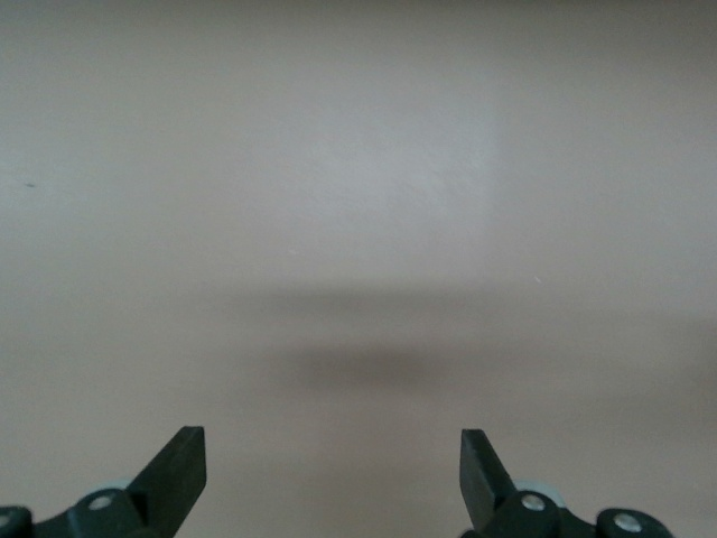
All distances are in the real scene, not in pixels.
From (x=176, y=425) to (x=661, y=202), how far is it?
0.605 metres

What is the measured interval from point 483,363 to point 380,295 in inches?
5.55

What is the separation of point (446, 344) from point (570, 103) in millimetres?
289

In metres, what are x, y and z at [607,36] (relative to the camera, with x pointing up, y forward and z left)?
(0.244, 0.442, -0.253)

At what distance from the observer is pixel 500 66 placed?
1.479 ft

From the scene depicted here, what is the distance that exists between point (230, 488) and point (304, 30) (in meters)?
0.533

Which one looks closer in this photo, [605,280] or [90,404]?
[605,280]

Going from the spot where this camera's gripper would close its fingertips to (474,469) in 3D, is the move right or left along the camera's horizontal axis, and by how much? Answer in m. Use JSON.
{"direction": "right", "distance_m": 0.044}

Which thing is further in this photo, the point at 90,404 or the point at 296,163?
the point at 90,404

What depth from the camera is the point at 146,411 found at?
1.703 ft

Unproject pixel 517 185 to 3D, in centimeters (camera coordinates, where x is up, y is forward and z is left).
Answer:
(9.5, 46.6, -16.7)

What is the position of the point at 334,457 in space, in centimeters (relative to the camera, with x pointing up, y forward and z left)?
(-21.9, 51.6, 3.3)

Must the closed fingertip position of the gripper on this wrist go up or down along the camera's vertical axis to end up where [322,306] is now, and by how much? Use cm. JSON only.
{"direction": "up", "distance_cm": 2.5}

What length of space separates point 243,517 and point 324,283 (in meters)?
0.310

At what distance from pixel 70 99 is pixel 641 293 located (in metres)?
0.666

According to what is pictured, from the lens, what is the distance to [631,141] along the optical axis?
454 millimetres

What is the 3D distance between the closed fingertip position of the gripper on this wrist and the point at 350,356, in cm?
33.6

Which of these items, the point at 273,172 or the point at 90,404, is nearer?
the point at 273,172

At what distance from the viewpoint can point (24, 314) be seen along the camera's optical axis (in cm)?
51.0

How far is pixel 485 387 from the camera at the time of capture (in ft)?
1.627

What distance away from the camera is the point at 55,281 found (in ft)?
1.653

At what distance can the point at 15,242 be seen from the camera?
19.67 inches

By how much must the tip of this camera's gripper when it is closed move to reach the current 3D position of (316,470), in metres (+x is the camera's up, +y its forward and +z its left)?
(-0.173, 0.355, 0.044)

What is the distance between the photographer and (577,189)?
0.463 m

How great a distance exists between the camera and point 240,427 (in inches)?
20.32
